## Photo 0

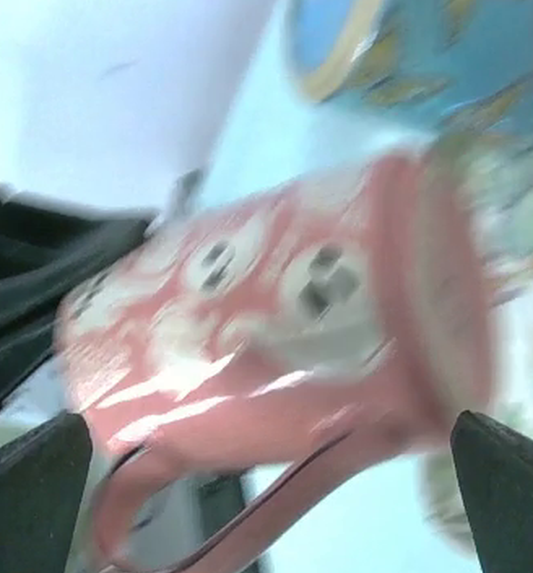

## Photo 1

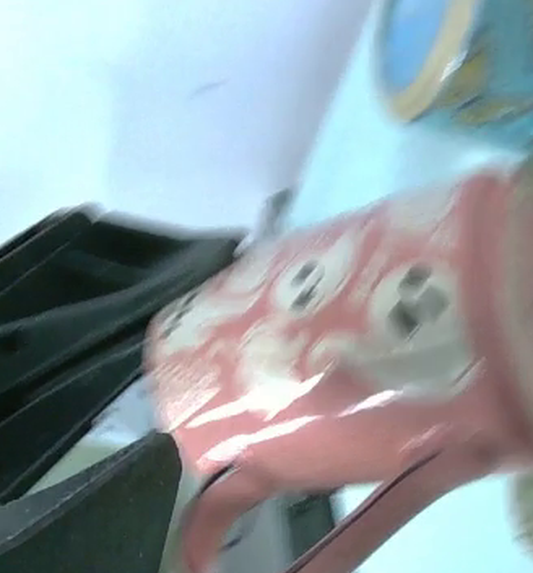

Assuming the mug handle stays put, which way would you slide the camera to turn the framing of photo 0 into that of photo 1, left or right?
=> left
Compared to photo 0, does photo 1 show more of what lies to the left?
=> yes
